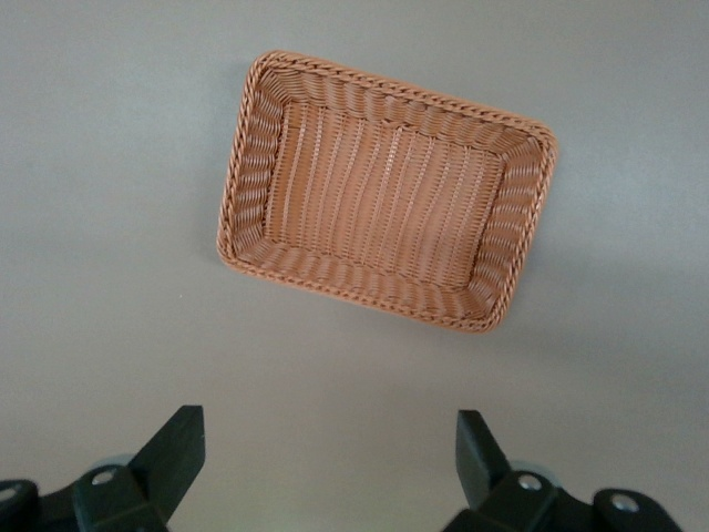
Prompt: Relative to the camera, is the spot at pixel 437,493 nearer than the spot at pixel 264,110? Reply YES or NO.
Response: NO

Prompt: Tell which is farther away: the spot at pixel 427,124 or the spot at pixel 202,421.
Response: the spot at pixel 427,124

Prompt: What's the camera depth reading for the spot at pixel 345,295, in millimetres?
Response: roughly 501 mm

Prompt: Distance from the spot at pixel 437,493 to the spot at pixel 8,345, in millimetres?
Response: roughly 635 mm

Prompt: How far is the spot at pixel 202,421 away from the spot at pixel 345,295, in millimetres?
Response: roughly 352 mm

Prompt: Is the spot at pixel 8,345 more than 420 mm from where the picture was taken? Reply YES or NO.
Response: YES

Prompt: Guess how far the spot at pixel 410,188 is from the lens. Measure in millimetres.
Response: roughly 529 mm

